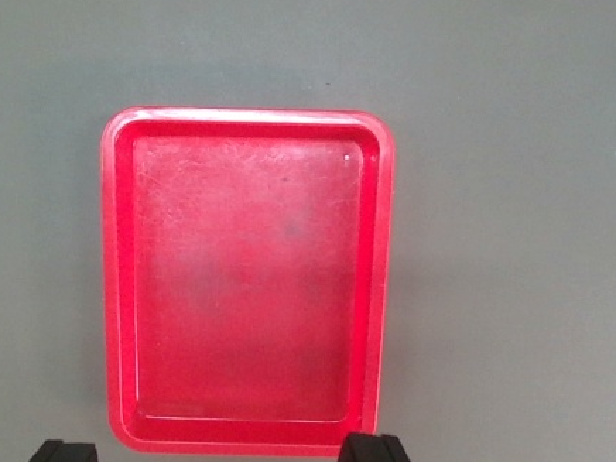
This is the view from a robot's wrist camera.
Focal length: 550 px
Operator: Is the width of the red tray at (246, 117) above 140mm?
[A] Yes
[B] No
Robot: A
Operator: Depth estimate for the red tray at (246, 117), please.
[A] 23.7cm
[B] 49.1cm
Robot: B
